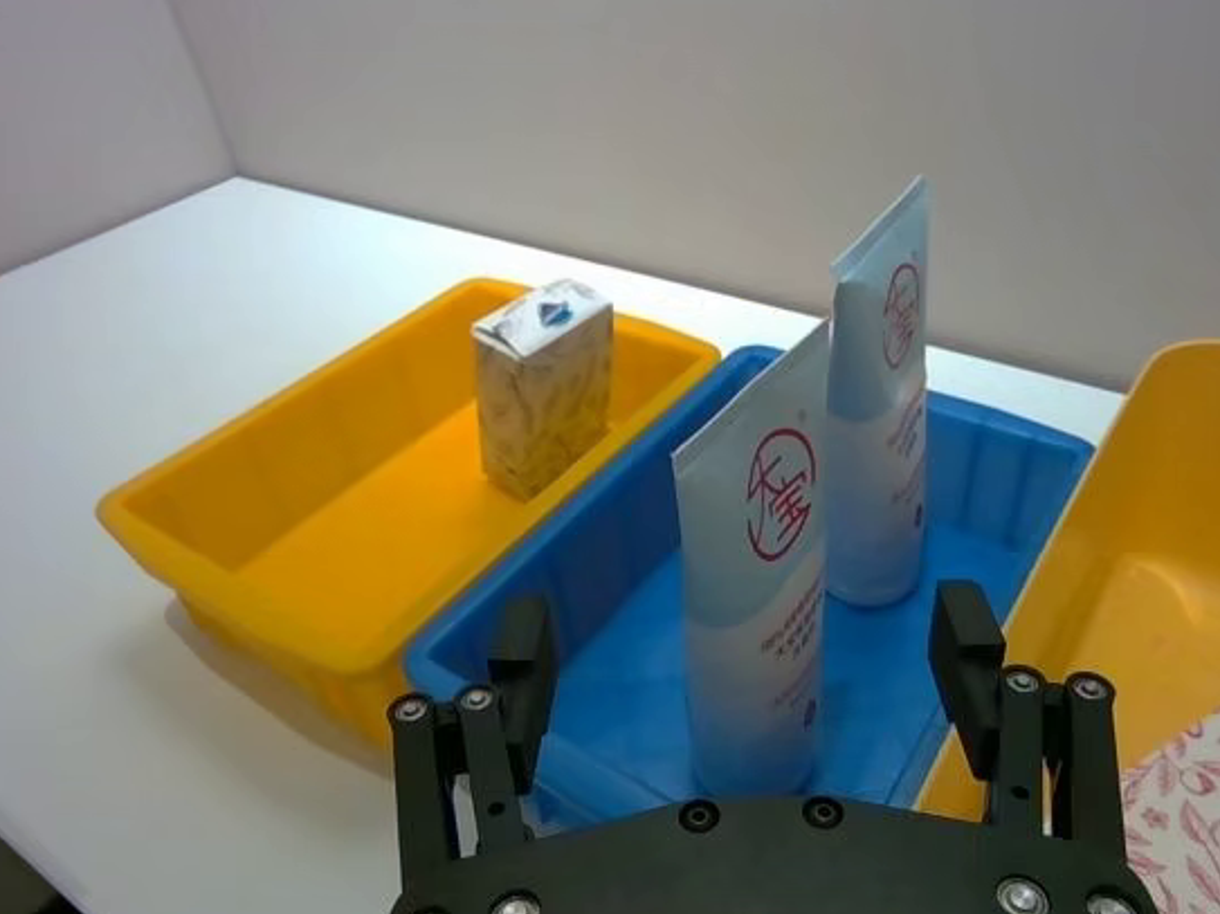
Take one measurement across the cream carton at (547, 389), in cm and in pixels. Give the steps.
Physical span ≈ 6.6 cm
Endpoints: (477, 389), (610, 389)
Span in the image = 610 - 477 = 133 px
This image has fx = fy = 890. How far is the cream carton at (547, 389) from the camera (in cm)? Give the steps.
Depth = focal length · physical span / span in the image = 890 · 6.6 / 133 = 44.2 cm
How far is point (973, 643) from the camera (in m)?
0.163
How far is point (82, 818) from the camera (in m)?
0.338
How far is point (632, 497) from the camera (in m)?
0.378
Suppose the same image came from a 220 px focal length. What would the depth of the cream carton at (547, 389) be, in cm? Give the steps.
Depth = focal length · physical span / span in the image = 220 · 6.6 / 133 = 10.9 cm
